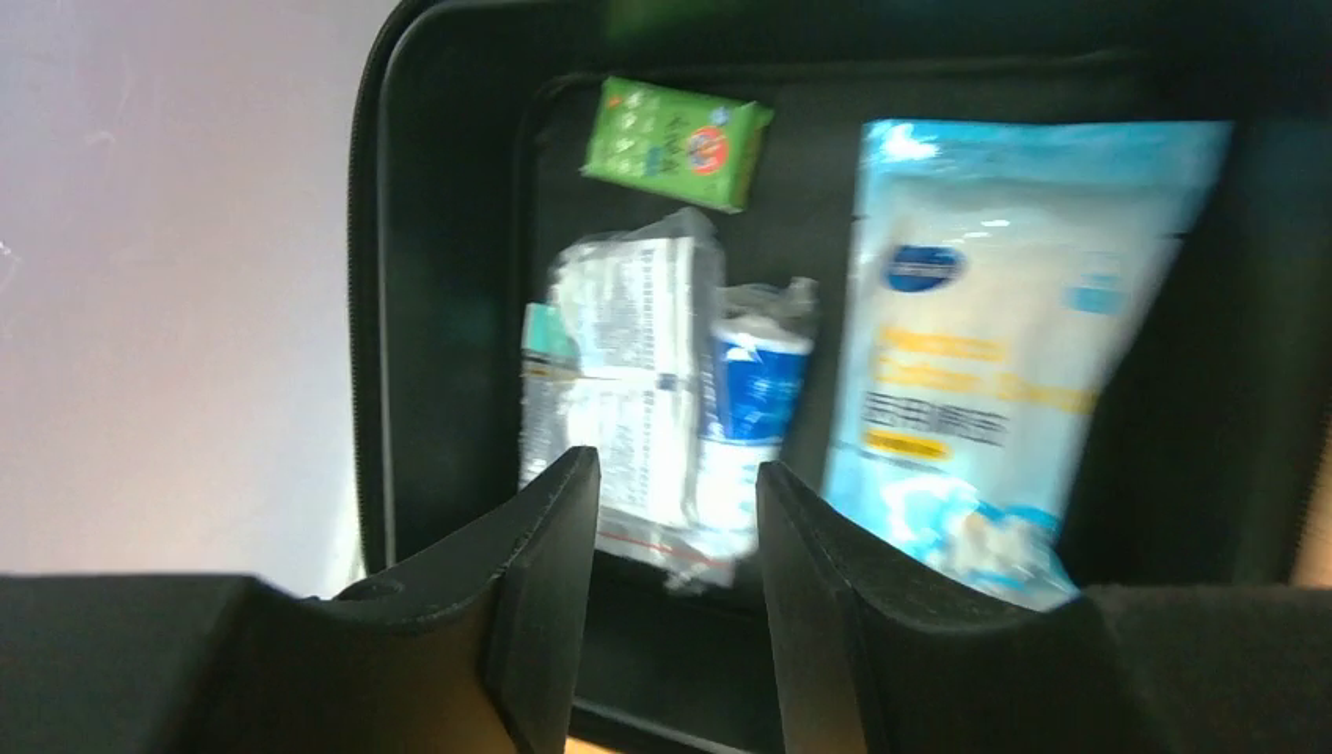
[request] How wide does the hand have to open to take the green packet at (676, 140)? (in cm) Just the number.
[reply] 4
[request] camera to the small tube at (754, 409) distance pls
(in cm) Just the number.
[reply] 23
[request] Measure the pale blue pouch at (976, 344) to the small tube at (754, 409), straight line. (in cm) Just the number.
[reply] 7
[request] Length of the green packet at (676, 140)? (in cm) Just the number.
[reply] 6
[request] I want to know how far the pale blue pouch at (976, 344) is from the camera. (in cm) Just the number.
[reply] 21
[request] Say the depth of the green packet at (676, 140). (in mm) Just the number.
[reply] 232
